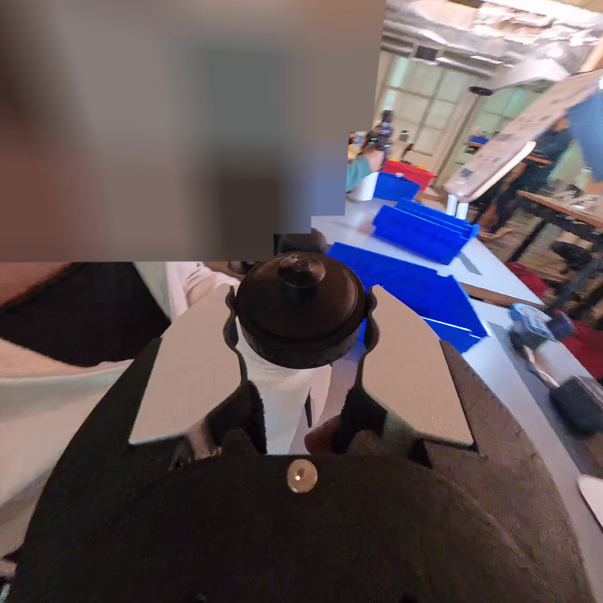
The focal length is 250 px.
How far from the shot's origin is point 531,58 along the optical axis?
449.4 cm

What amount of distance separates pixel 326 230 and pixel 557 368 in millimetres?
661

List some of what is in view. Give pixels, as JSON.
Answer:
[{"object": "windows", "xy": [434, 94]}]

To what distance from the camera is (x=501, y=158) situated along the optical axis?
2.860ft

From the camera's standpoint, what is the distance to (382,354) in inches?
3.30

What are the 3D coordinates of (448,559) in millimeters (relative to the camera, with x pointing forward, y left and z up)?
(40, -23, -41)

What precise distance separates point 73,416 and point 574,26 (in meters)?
6.48

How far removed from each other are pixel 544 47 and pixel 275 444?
279.77 inches

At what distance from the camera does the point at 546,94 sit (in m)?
0.92

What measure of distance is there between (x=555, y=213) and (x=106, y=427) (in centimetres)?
320.0

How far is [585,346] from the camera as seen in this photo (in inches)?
63.06

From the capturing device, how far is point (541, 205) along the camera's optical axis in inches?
93.94

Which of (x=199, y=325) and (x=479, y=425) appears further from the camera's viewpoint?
(x=199, y=325)

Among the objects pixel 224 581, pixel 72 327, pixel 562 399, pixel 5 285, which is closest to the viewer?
pixel 224 581

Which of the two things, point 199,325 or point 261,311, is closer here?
point 199,325

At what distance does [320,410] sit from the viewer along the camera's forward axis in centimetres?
21.2

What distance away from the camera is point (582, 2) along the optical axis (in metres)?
2.91

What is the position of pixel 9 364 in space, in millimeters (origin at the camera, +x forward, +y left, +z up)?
(176, 203, -44)
